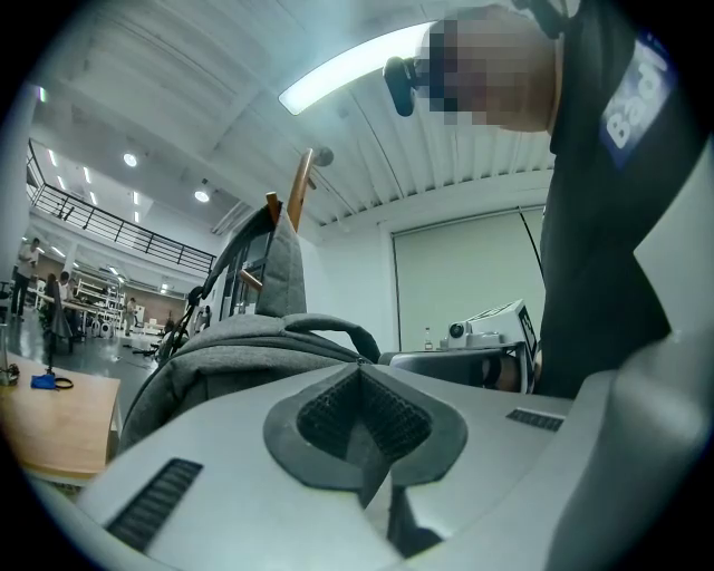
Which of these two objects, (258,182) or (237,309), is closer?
(258,182)

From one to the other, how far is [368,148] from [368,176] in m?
0.366

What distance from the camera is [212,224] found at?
4.954 metres

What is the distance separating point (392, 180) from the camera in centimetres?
176.0

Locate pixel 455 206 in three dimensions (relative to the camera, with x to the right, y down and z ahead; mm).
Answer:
(1182, -929, 1769)

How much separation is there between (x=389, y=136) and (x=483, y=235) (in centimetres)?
155.5

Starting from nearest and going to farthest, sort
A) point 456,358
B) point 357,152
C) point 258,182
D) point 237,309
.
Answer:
1. point 456,358
2. point 357,152
3. point 258,182
4. point 237,309

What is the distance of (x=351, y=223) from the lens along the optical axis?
2396 millimetres

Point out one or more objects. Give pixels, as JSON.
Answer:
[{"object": "backpack", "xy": [224, 356]}]

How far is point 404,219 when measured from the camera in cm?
204.4

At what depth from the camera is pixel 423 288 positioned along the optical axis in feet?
6.503

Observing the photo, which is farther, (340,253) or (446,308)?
(340,253)

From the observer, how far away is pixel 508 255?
158.0 cm

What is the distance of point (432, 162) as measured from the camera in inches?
57.44

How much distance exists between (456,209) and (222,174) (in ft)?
8.685

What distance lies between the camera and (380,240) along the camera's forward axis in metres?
2.200

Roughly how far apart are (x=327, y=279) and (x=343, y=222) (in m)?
0.892

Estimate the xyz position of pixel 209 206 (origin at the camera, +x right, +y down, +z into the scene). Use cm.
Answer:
(-496.9, -257.0, 425.4)
